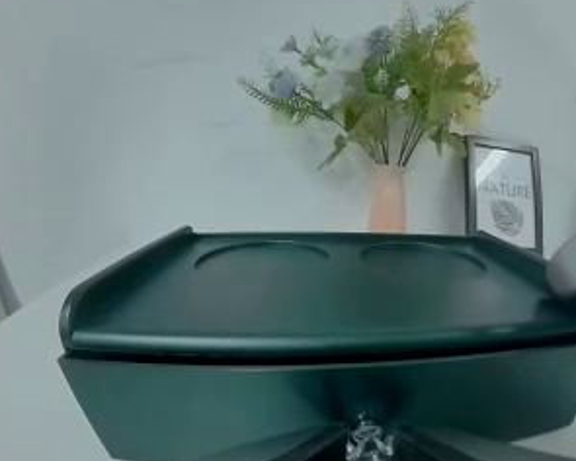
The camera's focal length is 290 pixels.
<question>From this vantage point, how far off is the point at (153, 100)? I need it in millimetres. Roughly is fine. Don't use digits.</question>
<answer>four hundred eighty-four millimetres</answer>
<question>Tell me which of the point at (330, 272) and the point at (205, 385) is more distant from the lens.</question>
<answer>the point at (330, 272)</answer>
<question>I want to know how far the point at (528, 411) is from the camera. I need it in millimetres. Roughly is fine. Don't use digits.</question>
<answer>ninety-three millimetres</answer>
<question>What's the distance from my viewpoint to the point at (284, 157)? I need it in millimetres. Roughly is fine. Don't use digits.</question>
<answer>four hundred eighty-one millimetres</answer>
